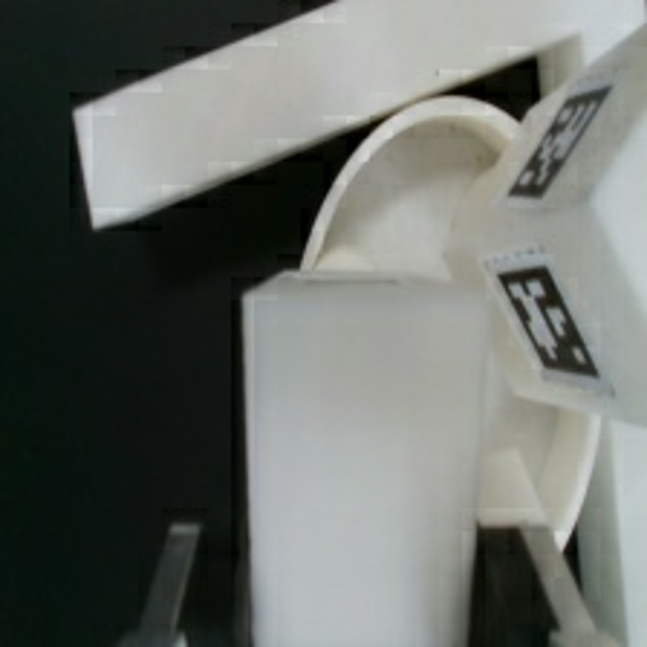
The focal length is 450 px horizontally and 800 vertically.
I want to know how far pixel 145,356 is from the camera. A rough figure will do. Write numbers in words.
eighteen centimetres

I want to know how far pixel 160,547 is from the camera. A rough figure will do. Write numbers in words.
eighteen centimetres

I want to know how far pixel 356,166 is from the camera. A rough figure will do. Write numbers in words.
fourteen centimetres

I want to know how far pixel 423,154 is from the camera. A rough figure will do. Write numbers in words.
sixteen centimetres

